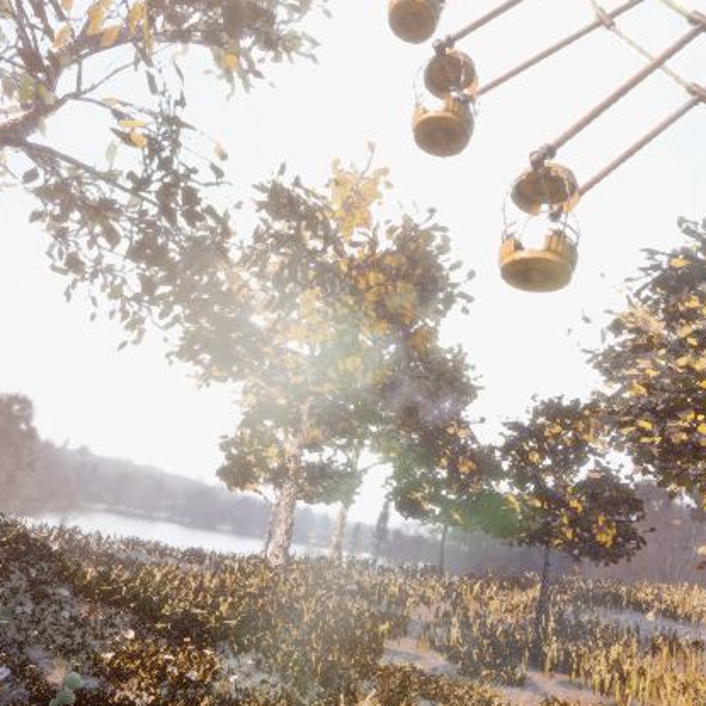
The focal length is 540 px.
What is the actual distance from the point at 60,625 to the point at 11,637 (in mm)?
1525

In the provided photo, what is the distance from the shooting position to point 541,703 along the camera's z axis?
17.2 m

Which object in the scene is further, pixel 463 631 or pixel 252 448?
pixel 252 448

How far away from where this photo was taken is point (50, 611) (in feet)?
55.5

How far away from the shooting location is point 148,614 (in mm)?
18496

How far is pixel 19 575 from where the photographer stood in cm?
1658

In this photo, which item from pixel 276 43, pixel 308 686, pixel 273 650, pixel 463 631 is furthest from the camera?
pixel 276 43

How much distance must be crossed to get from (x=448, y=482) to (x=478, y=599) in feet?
24.9

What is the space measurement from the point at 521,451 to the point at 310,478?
57.1 feet

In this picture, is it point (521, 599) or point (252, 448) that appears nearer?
point (521, 599)

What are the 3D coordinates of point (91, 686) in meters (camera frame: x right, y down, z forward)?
(-6.18, 8.04, 14.11)

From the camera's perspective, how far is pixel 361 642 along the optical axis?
20854 mm

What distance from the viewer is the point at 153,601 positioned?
1976 centimetres

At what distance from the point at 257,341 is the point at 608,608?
1171 inches

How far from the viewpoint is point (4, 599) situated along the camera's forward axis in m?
15.6

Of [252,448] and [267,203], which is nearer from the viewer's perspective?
[267,203]

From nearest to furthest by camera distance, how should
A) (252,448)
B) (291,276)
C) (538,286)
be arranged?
(538,286), (291,276), (252,448)

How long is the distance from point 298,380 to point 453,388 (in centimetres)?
1395

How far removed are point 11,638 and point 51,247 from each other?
22602mm

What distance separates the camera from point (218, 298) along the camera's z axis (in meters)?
37.1

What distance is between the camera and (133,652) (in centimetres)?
1582

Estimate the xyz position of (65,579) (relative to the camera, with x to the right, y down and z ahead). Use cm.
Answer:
(-891, 715, 1858)

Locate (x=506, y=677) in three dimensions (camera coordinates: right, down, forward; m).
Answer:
(5.68, 11.86, 19.43)
